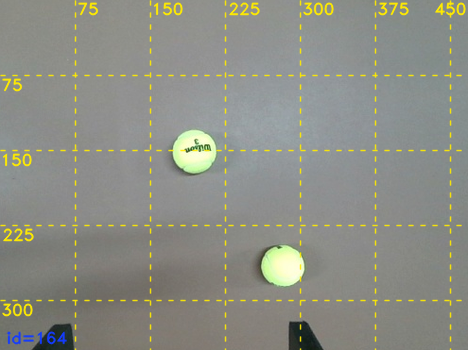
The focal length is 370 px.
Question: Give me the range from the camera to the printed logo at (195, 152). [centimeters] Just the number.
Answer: 55.3

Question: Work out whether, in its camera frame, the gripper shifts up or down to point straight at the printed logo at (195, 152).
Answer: up

